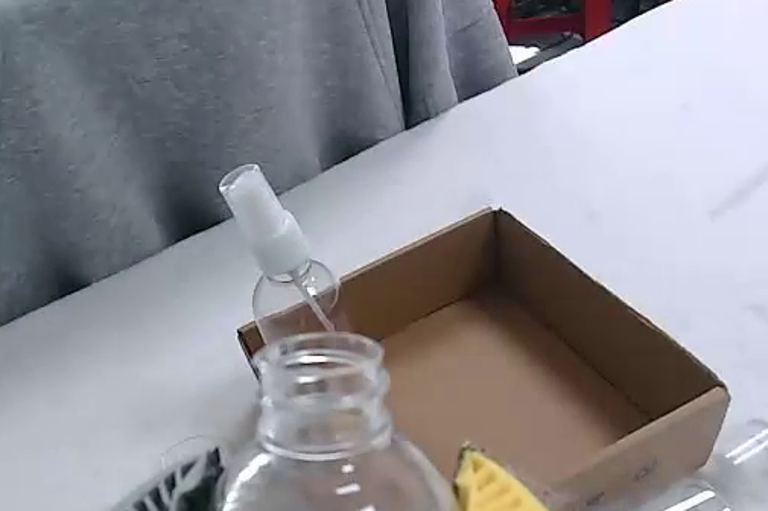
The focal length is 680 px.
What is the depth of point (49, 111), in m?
0.398
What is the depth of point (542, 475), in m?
0.304
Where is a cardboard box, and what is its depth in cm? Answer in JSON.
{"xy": [516, 358], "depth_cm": 34.8}
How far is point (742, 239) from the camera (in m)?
0.375
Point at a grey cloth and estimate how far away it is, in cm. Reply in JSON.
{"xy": [15, 137], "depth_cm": 40.1}
